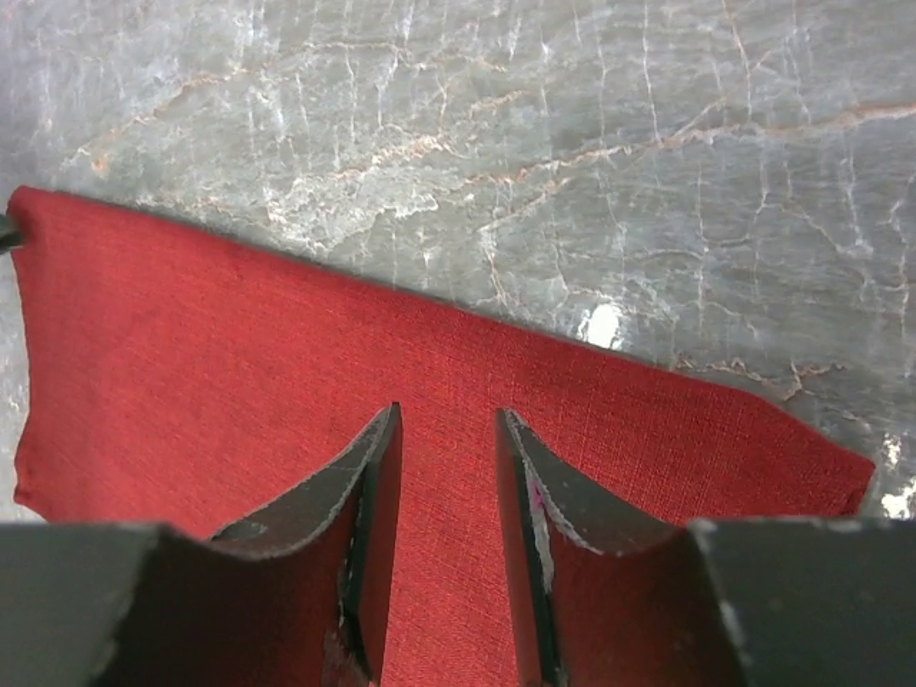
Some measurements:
> how far in front of the tool tip is the cloth at x=205, y=365, along the approach
Answer in centimetres. Tell me briefly.
Still 10 cm.
> Where does the cloth at x=205, y=365 sit, left or right, with respect to the gripper? Tell me briefly.
Left, no doubt.
